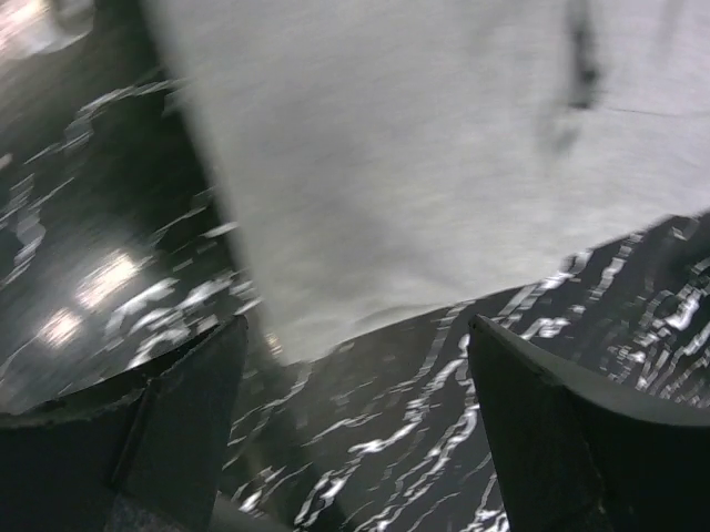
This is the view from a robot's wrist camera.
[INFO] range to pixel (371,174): 20.5 centimetres
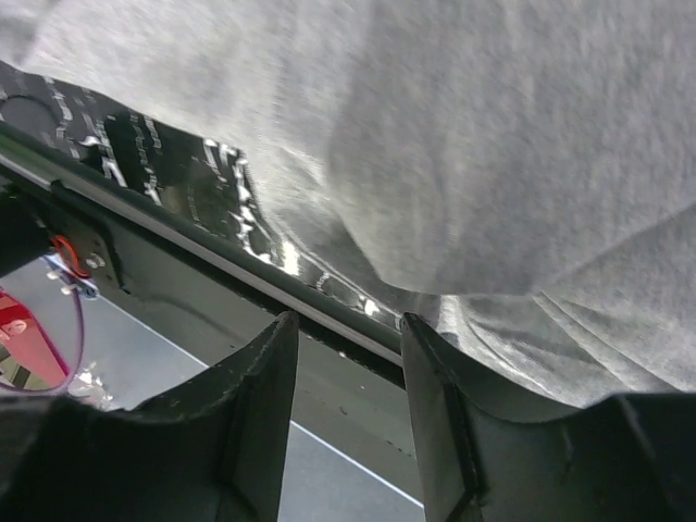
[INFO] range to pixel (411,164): 11.8 centimetres
